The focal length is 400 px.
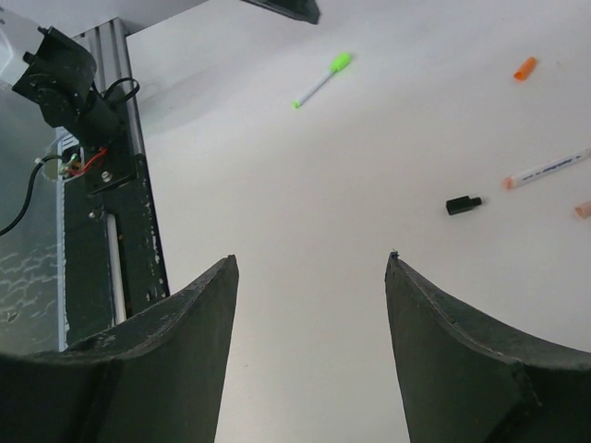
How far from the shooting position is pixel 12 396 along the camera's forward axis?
0.043 metres

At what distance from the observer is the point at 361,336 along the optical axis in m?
0.369

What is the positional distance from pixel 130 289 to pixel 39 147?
0.325 metres

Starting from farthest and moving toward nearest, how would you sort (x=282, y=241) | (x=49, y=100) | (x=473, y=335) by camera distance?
(x=49, y=100) → (x=282, y=241) → (x=473, y=335)

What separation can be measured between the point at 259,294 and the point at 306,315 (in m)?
0.055

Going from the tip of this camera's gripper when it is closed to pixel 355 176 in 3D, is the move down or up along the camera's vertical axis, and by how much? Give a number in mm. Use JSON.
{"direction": "up", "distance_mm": 68}

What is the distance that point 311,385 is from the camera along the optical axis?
360 millimetres

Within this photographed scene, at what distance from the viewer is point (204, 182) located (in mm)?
510

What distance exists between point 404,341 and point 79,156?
0.601 m

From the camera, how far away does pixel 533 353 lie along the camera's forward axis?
6.5cm

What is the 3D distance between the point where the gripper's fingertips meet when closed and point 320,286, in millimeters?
259

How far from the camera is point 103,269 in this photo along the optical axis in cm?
47.9

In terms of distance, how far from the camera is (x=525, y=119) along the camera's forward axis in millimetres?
433

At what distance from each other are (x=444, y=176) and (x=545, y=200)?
0.101 m

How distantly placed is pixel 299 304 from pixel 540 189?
0.888 feet

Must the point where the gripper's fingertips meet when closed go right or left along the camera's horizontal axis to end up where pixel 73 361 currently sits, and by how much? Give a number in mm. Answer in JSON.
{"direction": "left", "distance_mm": 37}

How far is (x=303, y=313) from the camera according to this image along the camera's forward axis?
39.5cm

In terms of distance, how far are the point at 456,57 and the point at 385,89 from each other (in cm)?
10.2

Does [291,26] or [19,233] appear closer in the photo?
[19,233]

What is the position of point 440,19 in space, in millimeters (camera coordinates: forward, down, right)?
(546, -284, 203)

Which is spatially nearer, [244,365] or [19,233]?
[244,365]

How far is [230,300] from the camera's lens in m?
0.135

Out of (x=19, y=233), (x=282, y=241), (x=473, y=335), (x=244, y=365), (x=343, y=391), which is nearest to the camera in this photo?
(x=473, y=335)

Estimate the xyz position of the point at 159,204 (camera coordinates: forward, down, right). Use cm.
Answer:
(51.2, -2.2, -17.1)

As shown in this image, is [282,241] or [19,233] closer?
[282,241]

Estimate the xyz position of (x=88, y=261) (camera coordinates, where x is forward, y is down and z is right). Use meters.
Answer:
(0.491, 0.049, -0.249)

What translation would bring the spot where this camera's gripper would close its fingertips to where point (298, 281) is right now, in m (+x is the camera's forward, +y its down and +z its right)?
(0.263, 0.045, -0.002)
